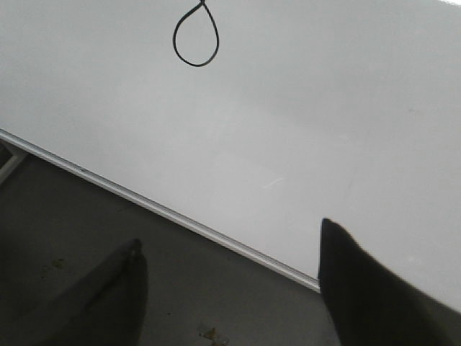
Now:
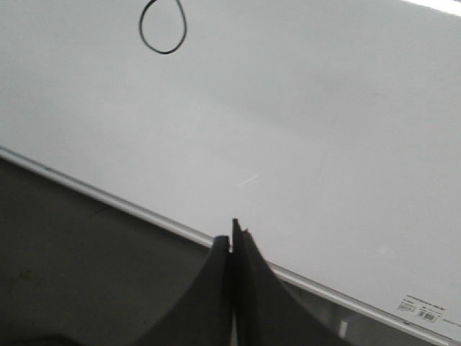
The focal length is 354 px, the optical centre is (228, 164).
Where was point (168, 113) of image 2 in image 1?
[199, 122]
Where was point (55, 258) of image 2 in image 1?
[85, 248]
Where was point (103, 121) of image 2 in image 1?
[136, 127]
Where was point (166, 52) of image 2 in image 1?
[199, 65]
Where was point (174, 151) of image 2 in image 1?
[203, 158]
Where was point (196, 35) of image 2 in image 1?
[228, 49]
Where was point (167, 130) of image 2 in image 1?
[197, 138]
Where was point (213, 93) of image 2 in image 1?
[243, 105]
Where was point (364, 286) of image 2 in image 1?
hidden
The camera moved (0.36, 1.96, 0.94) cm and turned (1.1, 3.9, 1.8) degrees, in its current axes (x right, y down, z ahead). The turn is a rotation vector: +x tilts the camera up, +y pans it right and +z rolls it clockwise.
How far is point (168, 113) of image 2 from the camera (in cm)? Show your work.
Match in image 1: (199, 122)
Lens distortion: small
With the camera's turn undone = (199, 122) rotated by (-1.1, -3.9, -1.8) degrees = (173, 130)
Disparity in y = 130 - 113 = 17 px
Pixels from centre = 130 - 164 = -34 px
Depth = (focal length * move down - pixels from centre * move ahead) / disparity = (354 * 1.96 - (-34) * 0.94) / 17 = (693.84 - (-31.96)) / 17 = 725.8 / 17 = 42.7 cm
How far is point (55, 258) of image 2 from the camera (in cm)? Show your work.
Match in image 1: (85, 248)
Lens distortion: small
With the camera's turn undone = (85, 248) rotated by (-1.1, -3.9, -1.8) degrees = (58, 263)
Disparity in y = 263 - 258 = 5 px, too small to triangulate
Depth: about 116.2 cm
